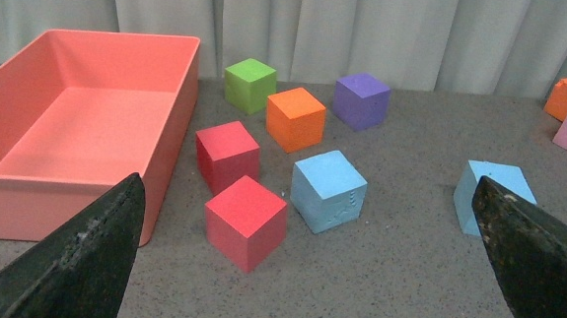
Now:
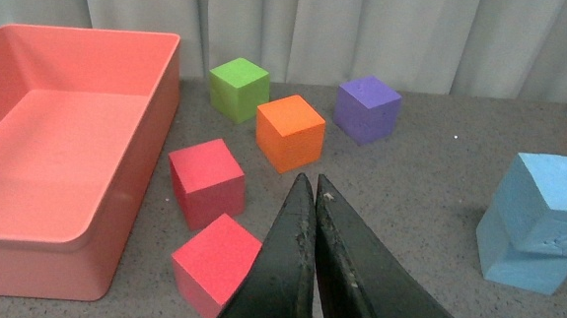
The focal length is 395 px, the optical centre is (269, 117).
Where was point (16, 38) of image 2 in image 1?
[57, 42]
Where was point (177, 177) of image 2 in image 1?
[204, 149]
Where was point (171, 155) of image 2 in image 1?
[197, 133]
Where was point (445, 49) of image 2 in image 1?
[428, 50]
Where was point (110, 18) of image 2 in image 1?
[136, 25]
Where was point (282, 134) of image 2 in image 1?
[290, 117]
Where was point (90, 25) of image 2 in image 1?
[119, 31]
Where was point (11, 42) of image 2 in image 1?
[53, 45]
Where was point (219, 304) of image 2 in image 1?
[247, 238]
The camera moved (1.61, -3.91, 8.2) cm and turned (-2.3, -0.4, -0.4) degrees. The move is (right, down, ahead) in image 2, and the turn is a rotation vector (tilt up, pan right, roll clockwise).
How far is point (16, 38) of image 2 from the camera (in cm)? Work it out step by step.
Same point in image 1: (57, 42)
Lens distortion: small
With the camera's turn undone = (57, 42) rotated by (2.3, 0.4, 0.4) degrees = (59, 24)
Parallax in x = 59 - 16 = 43 px
Pixels from centre = 59 - 269 = -210 px
Depth = (focal length × move right - pixels from centre × move ahead) / parallax = (395 × 1.61 - (-210) × 8.2) / 43 = (635.95 - (-1722)) / 43 = 2357.95 / 43 = 54.8 cm
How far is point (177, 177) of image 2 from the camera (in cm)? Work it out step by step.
Same point in image 1: (204, 149)
Lens distortion: small
With the camera's turn undone = (204, 149) rotated by (2.3, 0.4, 0.4) degrees = (207, 133)
Parallax in y = 133 - 177 = -44 px
Pixels from centre = 133 - 117 = 16 px
Depth = (focal length × move down - pixels from centre × move ahead) / parallax = (395 × (-3.91) - 16 × 8.2) / (-44) = (-1544.45 - 131.2) / (-44) = -1675.65 / (-44) = 38.1 cm
